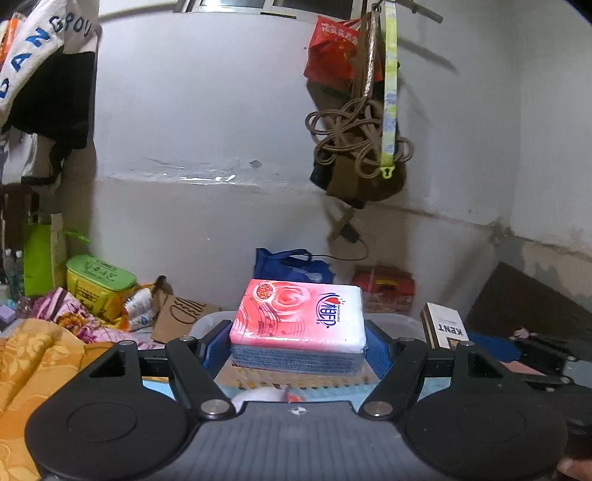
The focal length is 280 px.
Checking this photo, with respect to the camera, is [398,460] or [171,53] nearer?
[398,460]

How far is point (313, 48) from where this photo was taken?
23.71 inches

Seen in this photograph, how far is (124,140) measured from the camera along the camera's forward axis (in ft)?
2.548

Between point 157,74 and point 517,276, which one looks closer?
point 157,74

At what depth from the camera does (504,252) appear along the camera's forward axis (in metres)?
1.055

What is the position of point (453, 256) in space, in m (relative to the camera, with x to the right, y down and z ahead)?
(0.691, -0.023, 1.065)

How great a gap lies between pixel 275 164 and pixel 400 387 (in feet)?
2.943

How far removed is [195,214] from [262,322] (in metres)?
0.844

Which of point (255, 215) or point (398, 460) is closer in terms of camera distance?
point (398, 460)

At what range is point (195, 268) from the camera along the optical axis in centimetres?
95.4

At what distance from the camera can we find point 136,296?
2.849 feet

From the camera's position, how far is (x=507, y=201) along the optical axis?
3.316ft

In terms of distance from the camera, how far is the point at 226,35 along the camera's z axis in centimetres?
70.3

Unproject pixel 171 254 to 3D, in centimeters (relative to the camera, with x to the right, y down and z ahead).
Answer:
(-44.8, -2.9, 92.4)

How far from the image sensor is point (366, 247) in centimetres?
100.3

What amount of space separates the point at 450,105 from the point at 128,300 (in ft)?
4.778

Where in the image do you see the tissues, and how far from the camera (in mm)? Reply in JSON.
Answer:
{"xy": [299, 322], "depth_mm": 138}

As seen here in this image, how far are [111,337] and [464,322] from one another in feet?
4.810
